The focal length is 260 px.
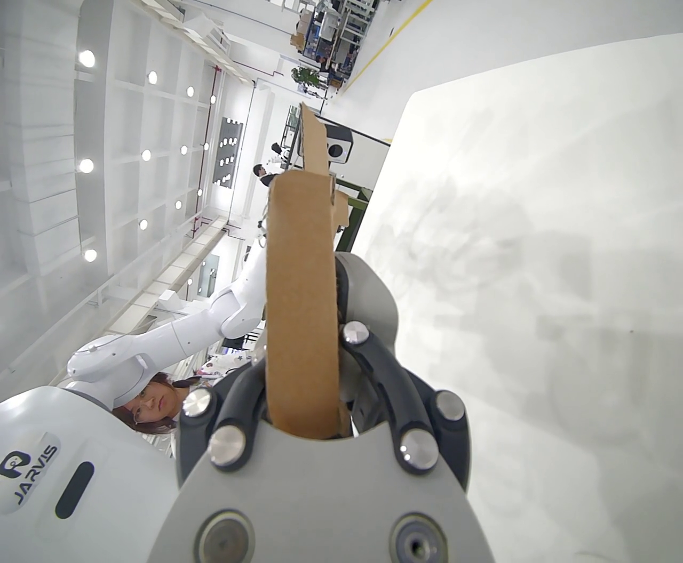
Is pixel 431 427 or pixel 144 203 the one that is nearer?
pixel 431 427

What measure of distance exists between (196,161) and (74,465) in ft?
22.469

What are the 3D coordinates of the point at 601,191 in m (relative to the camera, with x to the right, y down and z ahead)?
(0.197, -0.055, 0.170)

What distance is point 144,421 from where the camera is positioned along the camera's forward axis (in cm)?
80.1

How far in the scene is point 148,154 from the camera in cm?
456.3

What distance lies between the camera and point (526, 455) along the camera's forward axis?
0.581ft

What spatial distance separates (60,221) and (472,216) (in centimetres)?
541.7

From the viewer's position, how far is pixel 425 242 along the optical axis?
38.0cm

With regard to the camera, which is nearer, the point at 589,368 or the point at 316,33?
the point at 589,368

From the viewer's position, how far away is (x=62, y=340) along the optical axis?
384.0 centimetres

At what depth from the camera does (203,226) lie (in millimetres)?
6036

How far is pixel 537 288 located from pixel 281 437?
0.234 meters

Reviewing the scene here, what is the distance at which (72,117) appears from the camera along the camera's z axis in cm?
318.4

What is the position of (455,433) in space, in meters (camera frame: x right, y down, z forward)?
(0.032, 0.043, 0.063)

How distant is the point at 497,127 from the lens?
285mm

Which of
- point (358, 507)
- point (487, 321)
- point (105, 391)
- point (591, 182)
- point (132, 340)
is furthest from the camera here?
point (132, 340)

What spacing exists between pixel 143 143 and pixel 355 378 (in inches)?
235.53

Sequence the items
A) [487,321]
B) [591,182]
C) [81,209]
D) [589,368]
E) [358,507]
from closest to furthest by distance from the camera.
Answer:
[358,507], [589,368], [591,182], [487,321], [81,209]

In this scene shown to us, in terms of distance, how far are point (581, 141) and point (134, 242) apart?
651.6 centimetres

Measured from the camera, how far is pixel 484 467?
8.15 inches

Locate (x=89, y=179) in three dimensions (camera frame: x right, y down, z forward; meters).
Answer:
(-3.852, -1.366, 3.759)

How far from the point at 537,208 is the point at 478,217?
0.227 feet

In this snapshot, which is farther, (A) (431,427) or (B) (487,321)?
(B) (487,321)
